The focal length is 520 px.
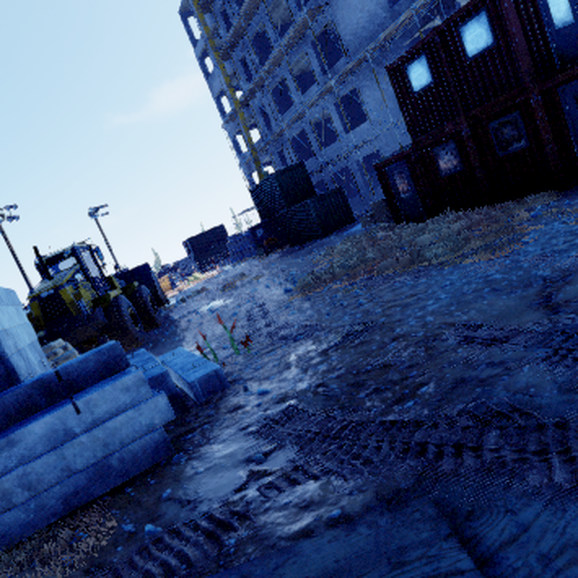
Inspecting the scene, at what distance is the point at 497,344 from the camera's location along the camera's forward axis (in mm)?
5778

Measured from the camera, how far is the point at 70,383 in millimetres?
6478

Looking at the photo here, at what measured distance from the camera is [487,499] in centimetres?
337

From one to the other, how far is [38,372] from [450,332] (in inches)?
266

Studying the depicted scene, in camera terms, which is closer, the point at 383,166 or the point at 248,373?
the point at 248,373

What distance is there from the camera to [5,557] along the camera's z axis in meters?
5.04

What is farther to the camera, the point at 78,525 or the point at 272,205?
the point at 272,205

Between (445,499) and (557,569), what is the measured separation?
940 millimetres

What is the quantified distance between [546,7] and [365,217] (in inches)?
506

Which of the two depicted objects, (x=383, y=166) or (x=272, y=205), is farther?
(x=272, y=205)

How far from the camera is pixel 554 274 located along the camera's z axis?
745cm

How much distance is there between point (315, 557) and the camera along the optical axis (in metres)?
3.32

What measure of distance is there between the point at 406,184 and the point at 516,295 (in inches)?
486

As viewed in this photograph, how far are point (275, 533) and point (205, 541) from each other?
675mm

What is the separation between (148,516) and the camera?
194 inches

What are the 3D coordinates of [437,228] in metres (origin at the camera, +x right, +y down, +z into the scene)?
(4.03, -1.58, 14.81)

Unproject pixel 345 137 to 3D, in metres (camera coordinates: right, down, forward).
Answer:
(3.67, -9.89, 35.89)

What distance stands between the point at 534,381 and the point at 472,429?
0.87 m

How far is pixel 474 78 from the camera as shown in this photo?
14.8m

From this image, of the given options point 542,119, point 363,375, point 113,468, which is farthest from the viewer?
point 542,119

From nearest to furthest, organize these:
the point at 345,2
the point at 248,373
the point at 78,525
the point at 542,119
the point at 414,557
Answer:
the point at 414,557 → the point at 78,525 → the point at 248,373 → the point at 542,119 → the point at 345,2

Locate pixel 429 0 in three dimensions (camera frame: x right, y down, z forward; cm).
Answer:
(607, -1256, 2450)

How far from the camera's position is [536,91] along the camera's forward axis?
13.2 metres
